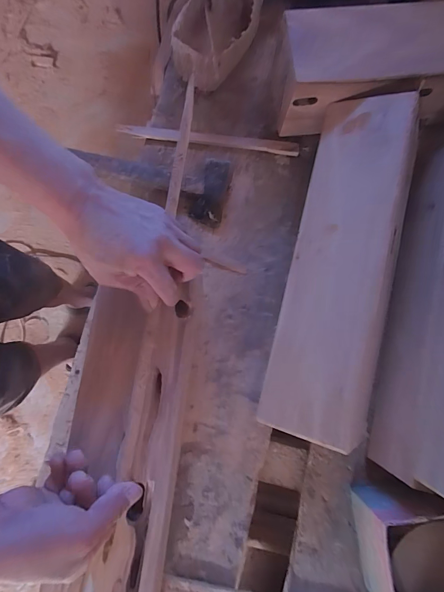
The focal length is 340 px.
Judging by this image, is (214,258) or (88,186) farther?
(214,258)

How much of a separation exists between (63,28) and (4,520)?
5.884 ft

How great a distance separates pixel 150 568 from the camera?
353 mm

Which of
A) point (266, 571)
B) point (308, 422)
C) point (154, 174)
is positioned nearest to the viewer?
point (308, 422)

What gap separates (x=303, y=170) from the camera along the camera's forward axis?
0.56 metres

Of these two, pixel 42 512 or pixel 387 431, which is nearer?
pixel 42 512

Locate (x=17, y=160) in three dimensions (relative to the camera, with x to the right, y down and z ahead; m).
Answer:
(-0.165, -0.110, 0.276)

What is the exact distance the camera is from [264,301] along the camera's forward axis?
527mm

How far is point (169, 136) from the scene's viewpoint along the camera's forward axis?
1.845 ft

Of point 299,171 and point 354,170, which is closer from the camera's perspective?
point 354,170

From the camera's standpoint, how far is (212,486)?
0.49m

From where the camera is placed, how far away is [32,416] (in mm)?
1153

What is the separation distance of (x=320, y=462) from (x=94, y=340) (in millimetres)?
358

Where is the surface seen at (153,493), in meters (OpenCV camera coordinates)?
(-0.074, 0.212, 0.366)

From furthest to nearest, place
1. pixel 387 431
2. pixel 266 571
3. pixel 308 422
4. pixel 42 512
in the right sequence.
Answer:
pixel 266 571, pixel 387 431, pixel 308 422, pixel 42 512

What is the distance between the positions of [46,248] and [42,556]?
1.14 meters

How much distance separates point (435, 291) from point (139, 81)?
135.8 centimetres

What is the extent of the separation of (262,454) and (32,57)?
1704mm

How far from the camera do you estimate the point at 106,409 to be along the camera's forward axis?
37.9 cm

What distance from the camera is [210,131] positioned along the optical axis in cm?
56.8

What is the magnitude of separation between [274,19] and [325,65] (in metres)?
0.23

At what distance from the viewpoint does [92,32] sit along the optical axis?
138.4 centimetres

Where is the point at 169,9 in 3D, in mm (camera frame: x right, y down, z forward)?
(-94, -517, 616)
